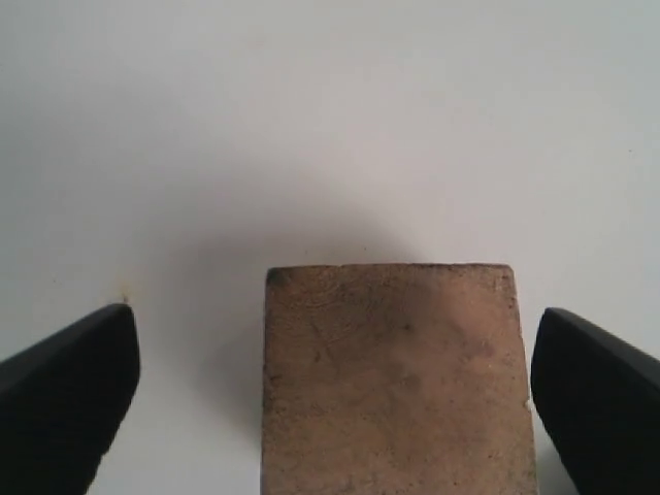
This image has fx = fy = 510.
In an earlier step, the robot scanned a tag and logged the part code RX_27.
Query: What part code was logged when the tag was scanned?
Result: RX_27
Query: From the fingertips, how would one move along the gripper's axes to arrive at the cube near (397,383)? [centimetres]
Result: 1.9 centimetres to the right, 2.1 centimetres down and 2.3 centimetres forward.
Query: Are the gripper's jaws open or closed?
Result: The jaws are open.
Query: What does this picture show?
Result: A brown block sits on a pale, plain surface, with a dark gripper finger on either side of it.
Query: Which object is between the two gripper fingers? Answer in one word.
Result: Block
